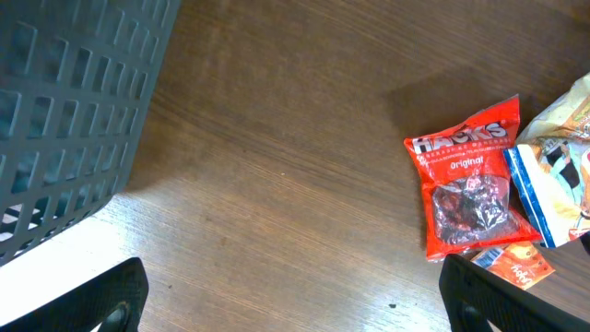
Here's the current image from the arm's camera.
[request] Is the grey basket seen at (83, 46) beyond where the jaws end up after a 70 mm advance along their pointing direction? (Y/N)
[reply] Y
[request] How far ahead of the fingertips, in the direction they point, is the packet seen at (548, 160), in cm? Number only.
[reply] 18.7
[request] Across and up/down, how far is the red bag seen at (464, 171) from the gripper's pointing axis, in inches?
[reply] 6.7 right, 2.6 down
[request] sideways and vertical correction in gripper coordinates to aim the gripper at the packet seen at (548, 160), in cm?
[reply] 24.1 right, 4.7 down
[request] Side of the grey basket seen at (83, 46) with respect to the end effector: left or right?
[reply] left
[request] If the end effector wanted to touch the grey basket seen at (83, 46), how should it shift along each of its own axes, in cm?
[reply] 14.1 left, 5.7 up, 14.0 forward
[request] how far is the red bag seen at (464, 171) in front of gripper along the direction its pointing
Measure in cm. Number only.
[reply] 19.8
